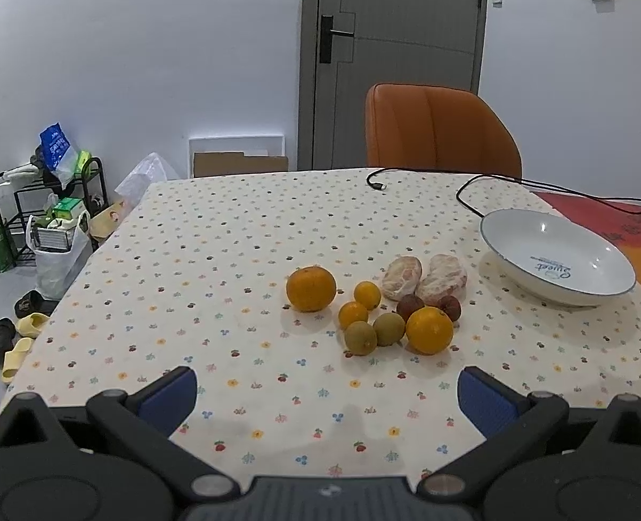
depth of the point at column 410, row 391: 274 mm
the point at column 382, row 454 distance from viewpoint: 227 mm
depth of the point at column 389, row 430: 243 mm
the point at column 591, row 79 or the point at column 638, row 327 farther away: The point at column 591, row 79
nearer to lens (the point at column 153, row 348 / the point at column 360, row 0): The point at column 153, row 348
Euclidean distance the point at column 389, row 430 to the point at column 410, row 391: 40 mm
